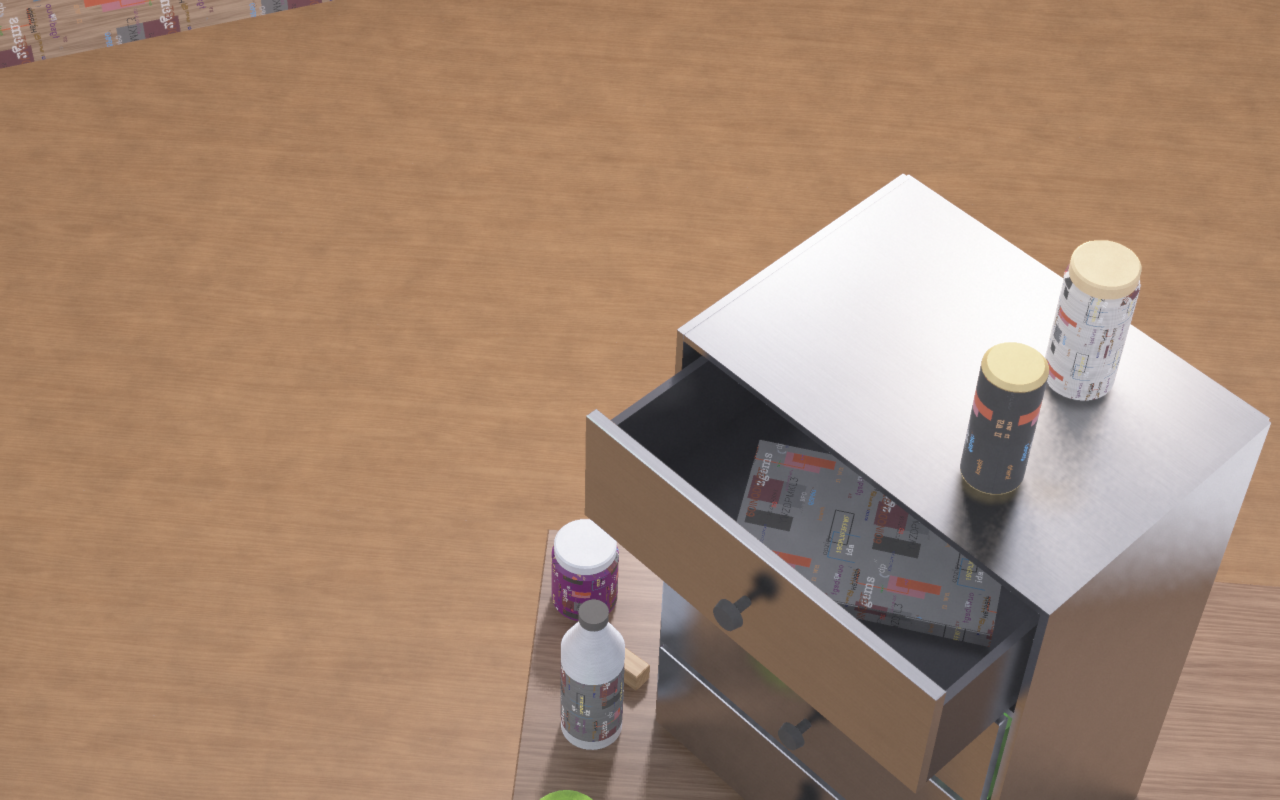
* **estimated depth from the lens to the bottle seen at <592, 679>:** 2.3 meters
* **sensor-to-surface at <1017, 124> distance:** 4.3 meters
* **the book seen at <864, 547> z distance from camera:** 2.0 meters
